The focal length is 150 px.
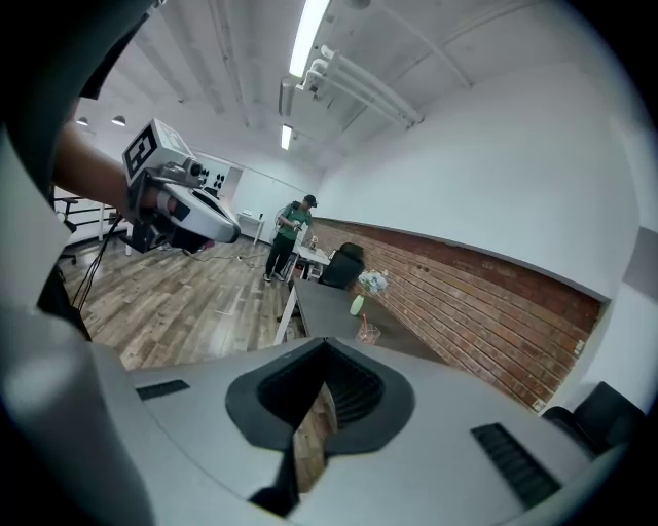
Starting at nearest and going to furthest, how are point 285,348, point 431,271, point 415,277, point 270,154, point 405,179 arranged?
point 285,348, point 431,271, point 415,277, point 405,179, point 270,154

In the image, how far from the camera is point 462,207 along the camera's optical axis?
76.8 centimetres

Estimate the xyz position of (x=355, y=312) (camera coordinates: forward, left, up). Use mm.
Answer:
(920, -160, -314)

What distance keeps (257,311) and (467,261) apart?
79.45 inches

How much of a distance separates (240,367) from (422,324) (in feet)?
3.88

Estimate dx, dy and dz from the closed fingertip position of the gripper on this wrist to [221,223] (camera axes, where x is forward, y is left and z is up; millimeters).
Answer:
(41, 110, 95)

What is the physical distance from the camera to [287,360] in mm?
73

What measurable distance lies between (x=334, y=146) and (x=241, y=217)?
3.29 meters

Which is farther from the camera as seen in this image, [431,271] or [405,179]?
[405,179]

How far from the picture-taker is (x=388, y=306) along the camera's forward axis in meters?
1.27

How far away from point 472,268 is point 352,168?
8.770 feet

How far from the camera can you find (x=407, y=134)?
4.667ft

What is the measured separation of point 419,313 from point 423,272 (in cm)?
30.7

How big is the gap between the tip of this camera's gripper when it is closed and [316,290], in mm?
989

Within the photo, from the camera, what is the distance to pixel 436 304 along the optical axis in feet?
2.94

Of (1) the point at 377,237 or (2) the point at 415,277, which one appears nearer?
(2) the point at 415,277

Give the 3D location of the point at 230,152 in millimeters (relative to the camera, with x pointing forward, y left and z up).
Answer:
(3734, 3025, 3368)

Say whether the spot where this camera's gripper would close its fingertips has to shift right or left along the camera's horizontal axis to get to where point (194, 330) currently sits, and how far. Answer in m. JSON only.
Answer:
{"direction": "left", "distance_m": 1.141}

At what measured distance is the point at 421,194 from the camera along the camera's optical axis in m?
1.10

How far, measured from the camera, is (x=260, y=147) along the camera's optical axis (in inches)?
154.27

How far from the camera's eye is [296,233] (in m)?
2.54

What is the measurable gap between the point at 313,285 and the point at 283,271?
6.452ft

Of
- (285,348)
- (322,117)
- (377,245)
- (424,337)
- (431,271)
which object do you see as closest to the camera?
(285,348)

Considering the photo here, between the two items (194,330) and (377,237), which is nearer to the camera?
(194,330)

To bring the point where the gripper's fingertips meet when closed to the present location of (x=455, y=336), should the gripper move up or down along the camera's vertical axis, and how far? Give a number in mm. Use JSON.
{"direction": "down", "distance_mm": 387}

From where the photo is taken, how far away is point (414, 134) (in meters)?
1.31

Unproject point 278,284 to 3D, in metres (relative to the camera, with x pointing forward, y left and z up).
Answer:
(2.615, 0.886, -0.390)
